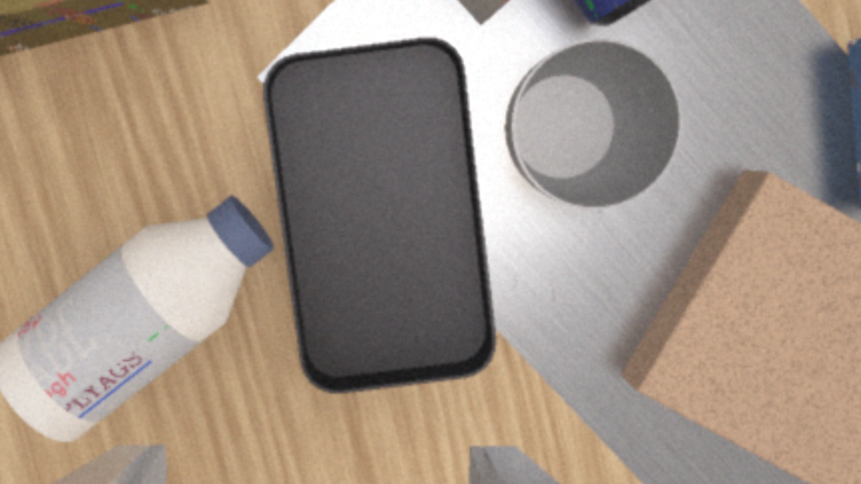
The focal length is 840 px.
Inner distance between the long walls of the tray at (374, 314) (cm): 8.5 centimeters
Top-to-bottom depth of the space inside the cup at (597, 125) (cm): 5.5 centimeters
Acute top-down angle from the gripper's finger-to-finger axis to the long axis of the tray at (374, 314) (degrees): 83°
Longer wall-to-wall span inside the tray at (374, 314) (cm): 14.8 centimeters
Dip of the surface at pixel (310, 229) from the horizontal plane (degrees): 0°
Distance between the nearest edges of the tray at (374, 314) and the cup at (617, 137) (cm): 1.3 centimeters
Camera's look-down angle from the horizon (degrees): 81°
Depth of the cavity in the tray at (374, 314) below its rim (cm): 2.2 centimeters
